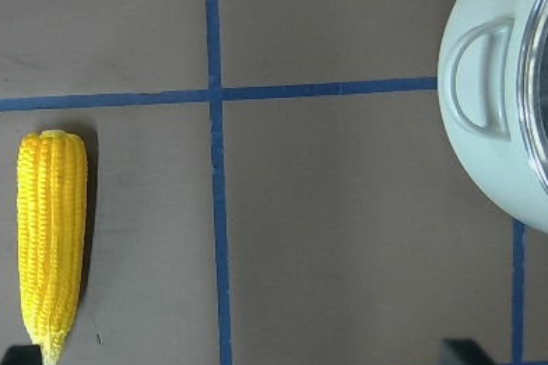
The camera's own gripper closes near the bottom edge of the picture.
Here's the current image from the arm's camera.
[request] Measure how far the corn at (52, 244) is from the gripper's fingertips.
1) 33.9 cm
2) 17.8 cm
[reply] 1)
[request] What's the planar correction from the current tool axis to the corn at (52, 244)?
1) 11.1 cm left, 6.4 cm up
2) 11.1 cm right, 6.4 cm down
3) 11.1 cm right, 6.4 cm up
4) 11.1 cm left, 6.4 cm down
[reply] 4)
